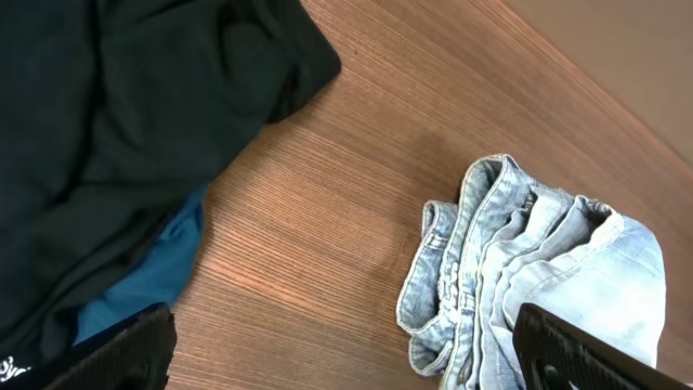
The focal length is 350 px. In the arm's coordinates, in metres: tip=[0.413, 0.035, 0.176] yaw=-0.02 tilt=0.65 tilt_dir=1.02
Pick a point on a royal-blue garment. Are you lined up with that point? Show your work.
Royal-blue garment: pixel (153, 285)
Where the gripper would land if lowered vertically: (256, 260)
Error right in the image ≈ -0.068 m
Error up in the image ≈ -0.011 m
Image right, in the arm's axes = (cos(yaw), sin(yaw)) = (cos(-0.02), sin(-0.02)) = (1.000, -0.020)
Image up, in the arm's axes = (-sin(yaw), cos(yaw)) = (0.020, 1.000)
Move = error right × image right + error up × image up = -0.068 × (1.000, -0.020) + (-0.011) × (0.020, 1.000) = (-0.068, -0.010) m
Goal = tip + move = (0.413, 0.035) + (-0.068, -0.010) = (0.345, 0.025) m
Distance to move = √((-0.068)² + (-0.010)²) = 0.069 m
Lined up (within 0.02 m)? 0.069 ≥ 0.02, so no
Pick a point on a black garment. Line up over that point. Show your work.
Black garment: pixel (147, 81)
Where the gripper would land if lowered vertically: (256, 260)
Error right in the image ≈ -0.071 m
Error up in the image ≈ 0.103 m
Image right, in the arm's axes = (cos(yaw), sin(yaw)) = (cos(-0.02), sin(-0.02)) = (1.000, -0.020)
Image up, in the arm's axes = (-sin(yaw), cos(yaw)) = (0.020, 1.000)
Move = error right × image right + error up × image up = -0.071 × (1.000, -0.020) + 0.103 × (0.020, 1.000) = (-0.069, 0.104) m
Goal = tip + move = (0.413, 0.035) + (-0.069, 0.104) = (0.344, 0.139) m
Distance to move = √((-0.069)² + 0.104²) = 0.125 m
Already lined up (within 0.02 m)? 0.125 ≥ 0.02, so no
